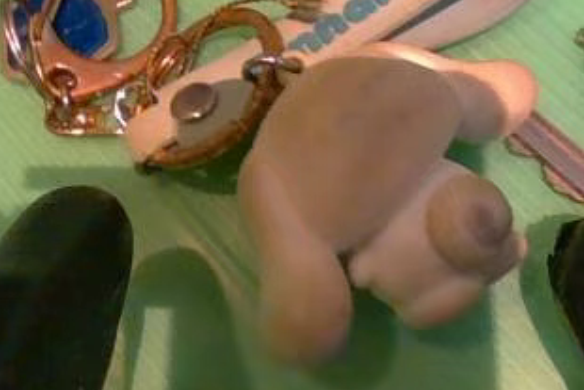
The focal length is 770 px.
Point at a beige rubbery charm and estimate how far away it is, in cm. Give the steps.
Location: (355, 198)
Edges: (239, 194), (511, 216)
Size in the image = sqrt((511 - 239)^2 + (216 - 194)^2) = 273 px
Physical size ≈ 3.5 cm
Distance = focal length * physical size / size in the image = 770 * 3.5 / 273 = 9.9 cm
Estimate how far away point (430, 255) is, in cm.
9.6
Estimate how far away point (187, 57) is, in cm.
12.8
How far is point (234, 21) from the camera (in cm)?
12.6
